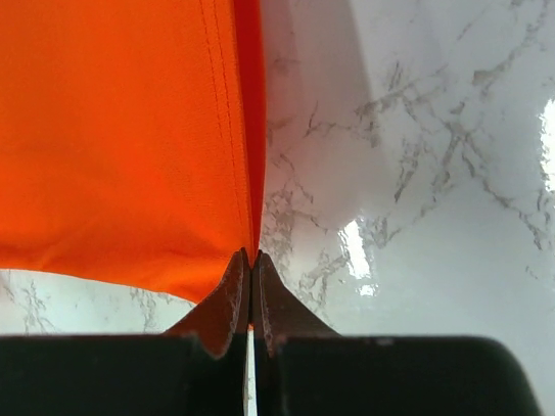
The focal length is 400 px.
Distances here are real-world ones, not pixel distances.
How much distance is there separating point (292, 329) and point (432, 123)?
10.6 cm

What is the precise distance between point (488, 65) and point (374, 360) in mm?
136

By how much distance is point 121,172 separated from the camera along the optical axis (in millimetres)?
215

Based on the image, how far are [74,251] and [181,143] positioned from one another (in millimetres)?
136

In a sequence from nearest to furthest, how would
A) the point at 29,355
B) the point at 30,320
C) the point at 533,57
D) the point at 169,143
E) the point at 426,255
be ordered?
the point at 29,355 < the point at 533,57 < the point at 426,255 < the point at 169,143 < the point at 30,320

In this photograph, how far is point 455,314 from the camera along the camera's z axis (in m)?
0.172

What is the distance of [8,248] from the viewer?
30.4 cm

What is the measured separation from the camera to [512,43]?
0.133 meters

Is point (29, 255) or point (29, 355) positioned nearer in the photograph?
point (29, 355)

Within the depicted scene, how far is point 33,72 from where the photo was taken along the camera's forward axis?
0.220 metres

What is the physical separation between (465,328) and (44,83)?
0.816 feet

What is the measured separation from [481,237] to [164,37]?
0.154 meters

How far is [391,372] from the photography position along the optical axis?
0.107ft

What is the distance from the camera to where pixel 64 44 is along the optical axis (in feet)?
0.654

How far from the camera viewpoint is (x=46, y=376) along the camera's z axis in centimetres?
3.1

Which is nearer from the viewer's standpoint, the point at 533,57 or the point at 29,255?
the point at 533,57

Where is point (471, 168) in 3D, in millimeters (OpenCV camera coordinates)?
(72, -15, 150)

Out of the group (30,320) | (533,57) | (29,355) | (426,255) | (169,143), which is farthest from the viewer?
(30,320)

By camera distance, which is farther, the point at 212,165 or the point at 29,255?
the point at 29,255

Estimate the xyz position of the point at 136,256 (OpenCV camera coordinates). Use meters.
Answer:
(-0.084, 0.028, 0.233)

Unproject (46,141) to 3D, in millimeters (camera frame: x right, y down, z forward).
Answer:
(-143, -41, 239)

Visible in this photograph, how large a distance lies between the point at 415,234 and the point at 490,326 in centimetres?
4.8

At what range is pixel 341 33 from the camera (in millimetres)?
155
